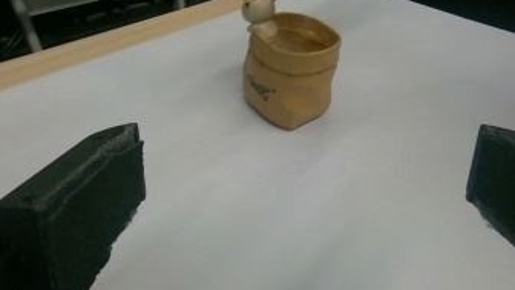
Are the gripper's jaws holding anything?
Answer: No, the jaws are open with nothing between them.
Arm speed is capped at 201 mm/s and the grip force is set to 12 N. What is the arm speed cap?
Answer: The arm speed cap is 201 mm/s.
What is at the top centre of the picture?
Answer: It is a tan, sack-shaped container with a small figure on its rim.
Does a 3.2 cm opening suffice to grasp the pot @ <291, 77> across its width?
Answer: No
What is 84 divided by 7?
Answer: 84 divided by 7 is 12.
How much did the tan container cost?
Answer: Can't tell from the photo.
